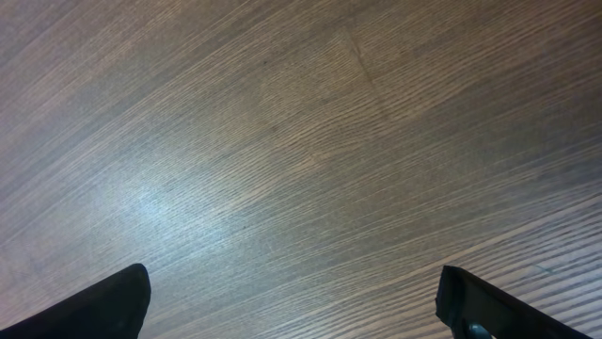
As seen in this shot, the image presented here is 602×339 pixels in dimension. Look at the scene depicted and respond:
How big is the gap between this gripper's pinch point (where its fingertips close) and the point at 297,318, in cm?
22.7

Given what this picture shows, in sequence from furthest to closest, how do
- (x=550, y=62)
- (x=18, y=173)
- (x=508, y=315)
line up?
1. (x=18, y=173)
2. (x=550, y=62)
3. (x=508, y=315)

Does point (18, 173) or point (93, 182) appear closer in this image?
point (93, 182)

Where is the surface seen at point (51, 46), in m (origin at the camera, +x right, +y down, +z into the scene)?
(-0.283, -0.140, 0.347)

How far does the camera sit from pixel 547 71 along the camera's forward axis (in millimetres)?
238

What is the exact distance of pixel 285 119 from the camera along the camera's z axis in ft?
0.94

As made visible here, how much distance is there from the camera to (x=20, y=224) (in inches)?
14.53

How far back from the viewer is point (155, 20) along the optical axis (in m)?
0.31

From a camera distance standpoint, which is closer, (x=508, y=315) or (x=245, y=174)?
(x=508, y=315)

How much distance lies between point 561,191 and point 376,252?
6.03 inches

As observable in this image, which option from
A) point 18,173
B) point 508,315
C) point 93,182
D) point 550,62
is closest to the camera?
point 508,315

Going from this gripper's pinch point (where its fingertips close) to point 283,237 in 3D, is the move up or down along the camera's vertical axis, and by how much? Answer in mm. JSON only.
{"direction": "down", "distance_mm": 31}

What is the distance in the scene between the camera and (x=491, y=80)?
0.25 m

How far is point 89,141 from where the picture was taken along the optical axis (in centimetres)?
34.0

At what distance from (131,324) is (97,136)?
0.32 m

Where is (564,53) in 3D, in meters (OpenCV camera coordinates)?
(0.207, -0.090, 0.235)

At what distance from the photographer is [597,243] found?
236 millimetres

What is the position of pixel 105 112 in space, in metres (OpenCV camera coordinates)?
(-0.212, -0.062, 0.334)

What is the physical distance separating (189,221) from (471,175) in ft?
0.88

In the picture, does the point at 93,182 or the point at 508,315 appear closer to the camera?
the point at 508,315

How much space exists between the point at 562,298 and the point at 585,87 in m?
0.17

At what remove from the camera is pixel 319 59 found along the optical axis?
27.8 centimetres

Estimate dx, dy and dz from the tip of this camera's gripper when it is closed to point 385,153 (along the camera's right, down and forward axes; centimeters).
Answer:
(7.7, -4.9, 17.4)

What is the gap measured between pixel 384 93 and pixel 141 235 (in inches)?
11.38

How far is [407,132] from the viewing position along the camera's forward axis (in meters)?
0.26

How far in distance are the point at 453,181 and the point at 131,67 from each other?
0.34 meters

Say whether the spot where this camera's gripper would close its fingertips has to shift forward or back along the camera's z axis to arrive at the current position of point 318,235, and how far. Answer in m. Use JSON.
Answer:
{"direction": "forward", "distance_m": 0.191}
